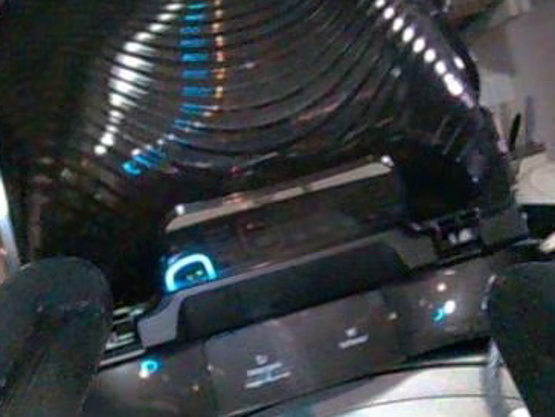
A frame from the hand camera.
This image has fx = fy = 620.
Operator: Would you say pixel [348, 397] sits under 20 inches away from the camera? Reply YES or NO.
Robot: NO.
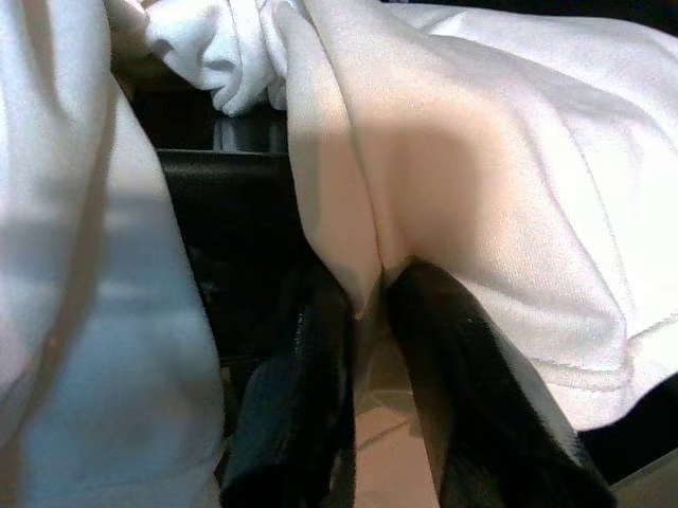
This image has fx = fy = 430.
Operator: Would you say pixel [585, 224] sits under 2 inches away from the camera? Reply YES or NO.
Robot: NO.
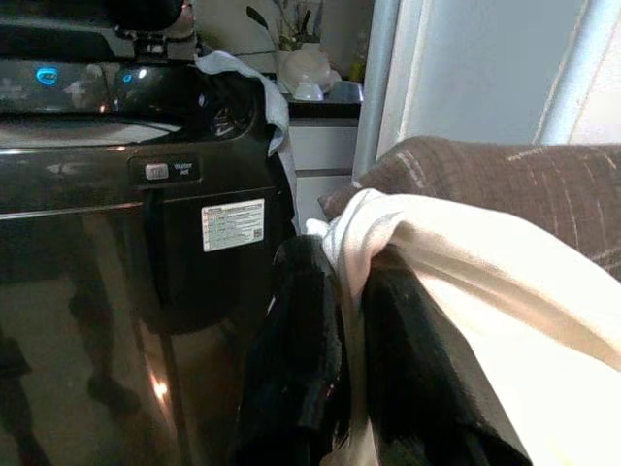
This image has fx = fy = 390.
Operator: Would you say pixel [216, 146] sits under 6 inches away from the camera? Reply YES or NO.
Robot: NO.
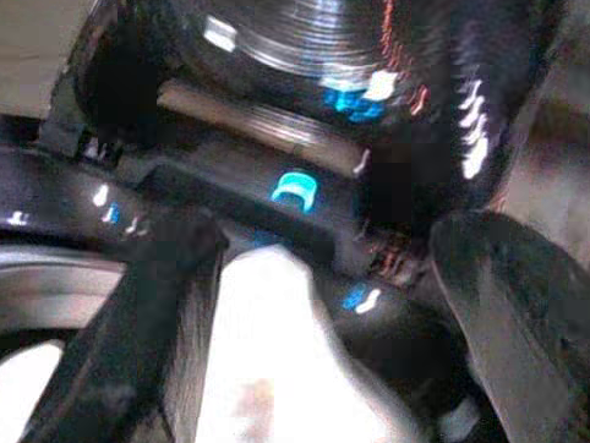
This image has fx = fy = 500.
Operator: Would you say pixel [353, 253] sits under 9 inches away from the camera? Reply YES or NO.
Robot: NO.
